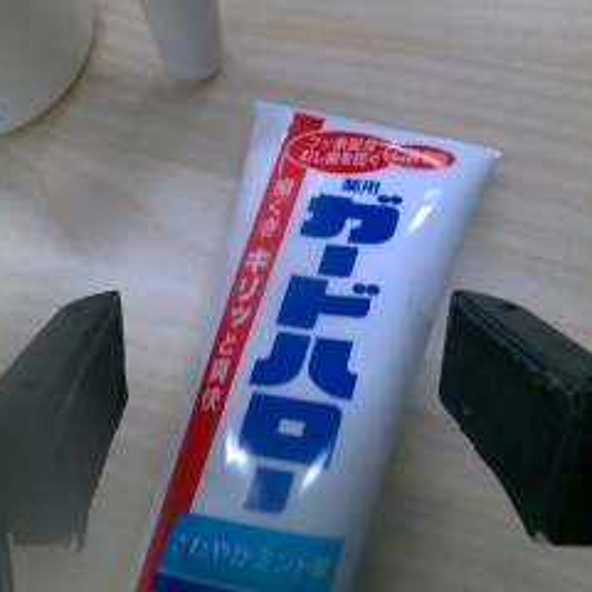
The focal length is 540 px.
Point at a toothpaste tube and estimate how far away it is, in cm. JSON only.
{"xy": [358, 191], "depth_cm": 12.4}
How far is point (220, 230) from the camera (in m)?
0.145
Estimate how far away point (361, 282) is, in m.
0.114
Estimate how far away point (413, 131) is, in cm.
13.4
